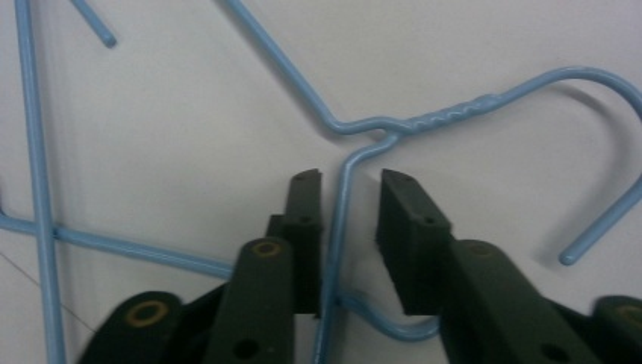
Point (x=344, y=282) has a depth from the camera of 109 mm.
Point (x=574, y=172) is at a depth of 114 mm.
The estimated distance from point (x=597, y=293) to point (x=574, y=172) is 40 mm.
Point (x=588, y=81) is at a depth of 119 mm.
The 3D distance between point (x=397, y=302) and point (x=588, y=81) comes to 106 mm.
